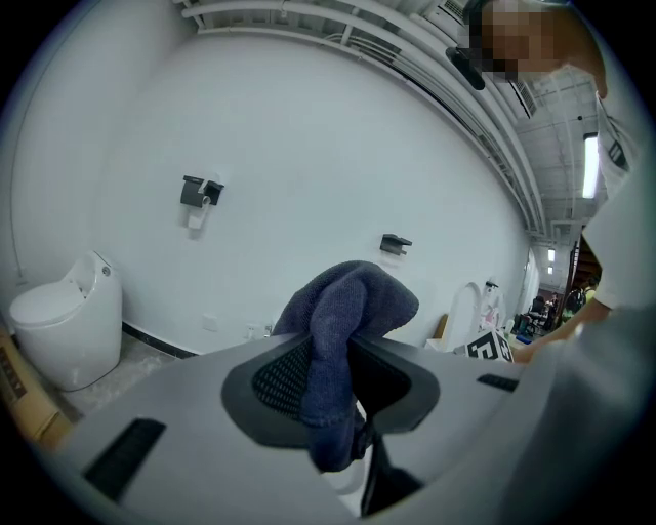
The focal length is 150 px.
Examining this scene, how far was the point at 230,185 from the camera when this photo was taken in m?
0.67

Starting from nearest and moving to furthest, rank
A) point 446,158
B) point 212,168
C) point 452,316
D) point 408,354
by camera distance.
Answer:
point 408,354 → point 212,168 → point 452,316 → point 446,158

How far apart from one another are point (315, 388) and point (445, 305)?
62.22 inches

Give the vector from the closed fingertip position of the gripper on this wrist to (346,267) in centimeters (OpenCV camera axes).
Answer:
(0.8, -4.8, 1.0)

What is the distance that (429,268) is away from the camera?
1068mm

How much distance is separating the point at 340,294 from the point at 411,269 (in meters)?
1.09

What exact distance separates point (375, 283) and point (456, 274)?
5.195 ft

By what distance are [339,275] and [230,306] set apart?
0.86 metres

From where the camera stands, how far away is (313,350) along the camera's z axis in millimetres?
98

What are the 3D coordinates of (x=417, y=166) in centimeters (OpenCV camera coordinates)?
(66.6, -68.5, 93.3)

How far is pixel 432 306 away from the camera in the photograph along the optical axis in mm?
1132

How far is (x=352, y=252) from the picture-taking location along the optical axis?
883 millimetres

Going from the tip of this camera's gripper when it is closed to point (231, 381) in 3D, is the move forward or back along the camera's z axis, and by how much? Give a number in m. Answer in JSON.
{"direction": "back", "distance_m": 0.063}

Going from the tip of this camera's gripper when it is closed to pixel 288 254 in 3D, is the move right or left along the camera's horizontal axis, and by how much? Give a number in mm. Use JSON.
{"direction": "left", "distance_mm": 207}

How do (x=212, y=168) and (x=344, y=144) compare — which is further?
(x=344, y=144)

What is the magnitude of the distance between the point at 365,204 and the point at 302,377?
2.986 feet

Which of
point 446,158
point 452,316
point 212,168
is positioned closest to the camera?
point 212,168

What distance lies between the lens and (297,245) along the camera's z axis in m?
0.80

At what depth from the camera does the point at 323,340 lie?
0.10 meters

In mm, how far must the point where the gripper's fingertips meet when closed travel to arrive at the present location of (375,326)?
31

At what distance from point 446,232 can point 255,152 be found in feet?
4.79

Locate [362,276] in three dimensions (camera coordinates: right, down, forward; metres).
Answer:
(0.027, 0.012, 0.114)

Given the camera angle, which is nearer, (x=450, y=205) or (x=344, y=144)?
(x=344, y=144)

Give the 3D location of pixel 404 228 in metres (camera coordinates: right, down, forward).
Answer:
(0.520, -0.214, 0.959)

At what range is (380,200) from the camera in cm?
88.9

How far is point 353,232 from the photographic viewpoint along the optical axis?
869 mm

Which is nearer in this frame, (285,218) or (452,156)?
(285,218)
